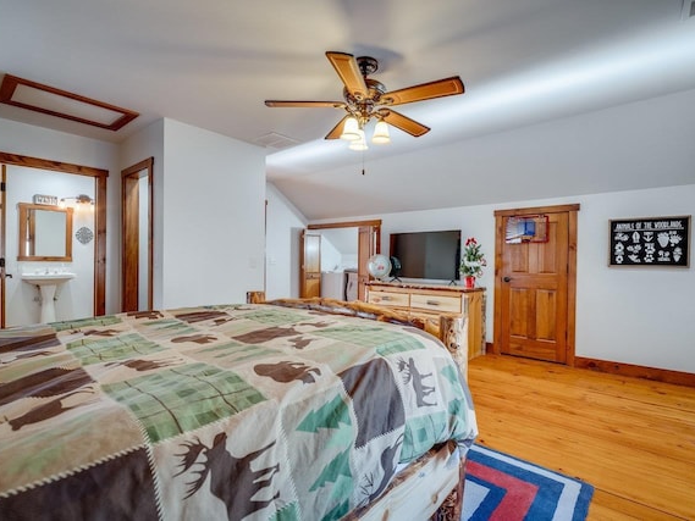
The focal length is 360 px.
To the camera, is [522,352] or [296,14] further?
[522,352]

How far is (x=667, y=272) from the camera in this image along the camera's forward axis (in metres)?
3.53

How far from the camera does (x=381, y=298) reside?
203 inches

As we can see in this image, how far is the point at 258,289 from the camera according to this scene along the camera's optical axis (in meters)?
4.18

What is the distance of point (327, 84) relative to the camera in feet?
8.60

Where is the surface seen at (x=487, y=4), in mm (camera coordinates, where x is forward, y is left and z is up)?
(1762, -700, 1277)

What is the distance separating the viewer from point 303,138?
3860mm

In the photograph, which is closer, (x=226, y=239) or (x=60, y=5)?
(x=60, y=5)

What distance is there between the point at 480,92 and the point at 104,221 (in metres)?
4.09

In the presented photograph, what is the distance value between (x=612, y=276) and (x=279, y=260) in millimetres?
5047

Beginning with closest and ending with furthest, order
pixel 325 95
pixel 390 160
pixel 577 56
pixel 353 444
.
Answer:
pixel 353 444 → pixel 577 56 → pixel 325 95 → pixel 390 160

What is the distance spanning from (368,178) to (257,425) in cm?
472

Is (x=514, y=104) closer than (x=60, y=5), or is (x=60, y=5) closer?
(x=60, y=5)

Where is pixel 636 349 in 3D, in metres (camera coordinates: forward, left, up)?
(3.69, -3.04, -0.94)

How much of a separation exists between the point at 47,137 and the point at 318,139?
109 inches

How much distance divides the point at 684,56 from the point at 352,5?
7.09ft

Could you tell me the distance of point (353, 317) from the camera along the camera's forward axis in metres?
1.78

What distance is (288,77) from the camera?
99.5 inches

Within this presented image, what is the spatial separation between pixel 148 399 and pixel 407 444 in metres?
0.76

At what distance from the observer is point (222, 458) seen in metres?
0.72

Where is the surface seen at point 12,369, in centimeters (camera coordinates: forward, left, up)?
(99, 92, -30)

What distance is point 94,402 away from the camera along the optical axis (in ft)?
2.56

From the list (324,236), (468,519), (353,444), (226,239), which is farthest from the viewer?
(324,236)
